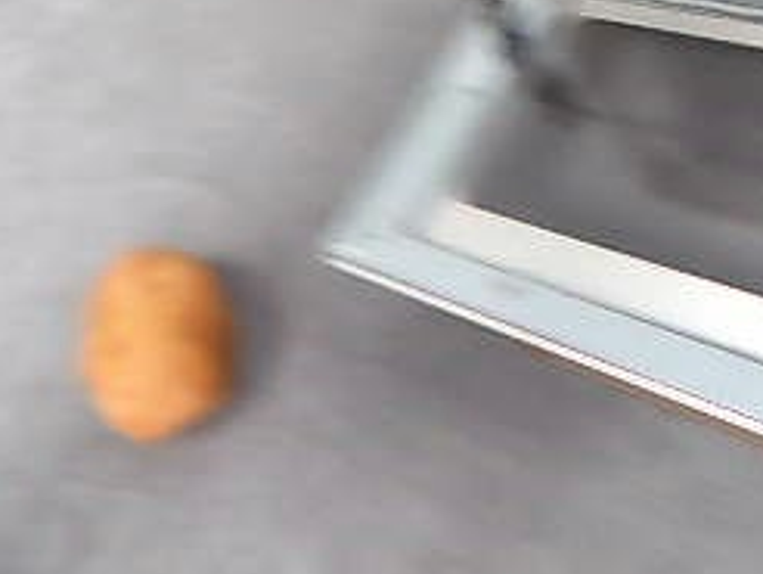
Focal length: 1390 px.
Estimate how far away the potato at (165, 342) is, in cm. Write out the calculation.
Actual size ≈ 8.1 cm
Endpoints: (153, 440), (176, 253)
Size in the image = sqrt((176 - 153)^2 + (440 - 253)^2) = 188 px
Depth = focal length * actual size / size in the image = 1390 * 8.1 / 188 = 59.9 cm
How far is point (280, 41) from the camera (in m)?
0.676
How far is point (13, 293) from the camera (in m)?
0.709
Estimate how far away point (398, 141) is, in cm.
60.6
